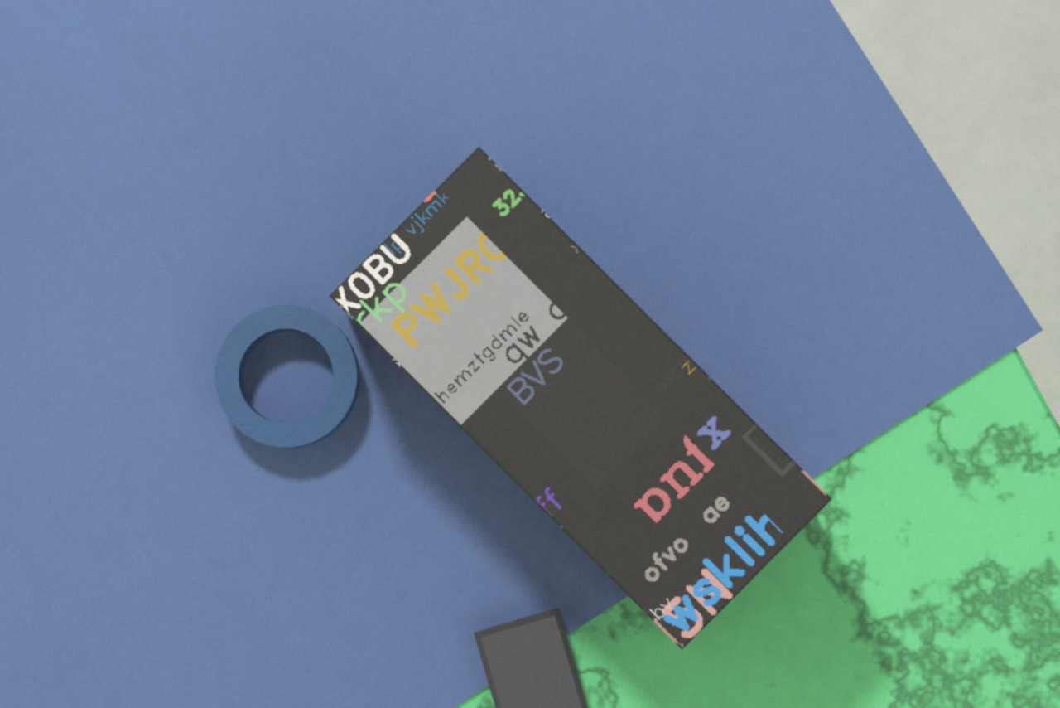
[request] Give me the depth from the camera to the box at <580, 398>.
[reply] about 1.005 m
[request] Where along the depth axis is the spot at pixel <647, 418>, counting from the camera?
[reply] about 1.004 m
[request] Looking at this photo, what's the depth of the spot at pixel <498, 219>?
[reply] about 1.007 m
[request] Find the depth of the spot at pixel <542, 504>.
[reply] about 1.003 m
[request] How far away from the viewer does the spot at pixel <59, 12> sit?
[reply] about 1.104 m
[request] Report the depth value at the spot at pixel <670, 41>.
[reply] about 1.103 m
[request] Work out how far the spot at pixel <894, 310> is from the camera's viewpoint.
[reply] about 1.098 m
